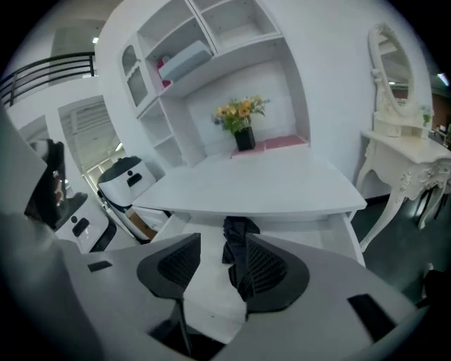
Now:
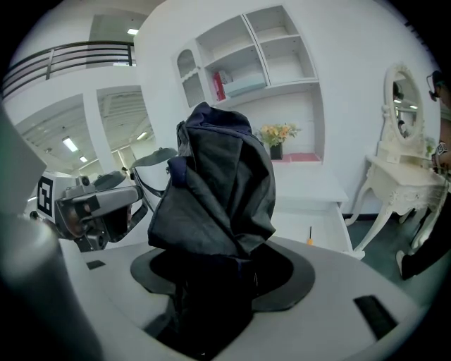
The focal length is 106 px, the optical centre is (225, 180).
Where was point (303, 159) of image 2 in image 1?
[282, 145]
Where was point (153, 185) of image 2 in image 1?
[118, 202]
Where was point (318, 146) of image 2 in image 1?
[300, 124]
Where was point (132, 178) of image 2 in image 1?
[100, 195]
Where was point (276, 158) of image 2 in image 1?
[246, 149]
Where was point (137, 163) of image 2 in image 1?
[99, 179]
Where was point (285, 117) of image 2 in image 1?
[252, 94]
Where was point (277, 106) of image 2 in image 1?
[240, 83]
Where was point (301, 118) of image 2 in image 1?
[272, 93]
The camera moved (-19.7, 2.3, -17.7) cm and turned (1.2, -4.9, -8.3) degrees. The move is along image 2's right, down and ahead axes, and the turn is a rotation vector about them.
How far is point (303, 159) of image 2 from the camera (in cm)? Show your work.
Match in image 1: (282, 145)
Lens distortion: too large to triangulate
Estimated depth: about 65.0 cm
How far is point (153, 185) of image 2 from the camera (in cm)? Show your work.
Match in image 1: (118, 202)
Lens distortion: too large to triangulate
Estimated depth: about 96.3 cm
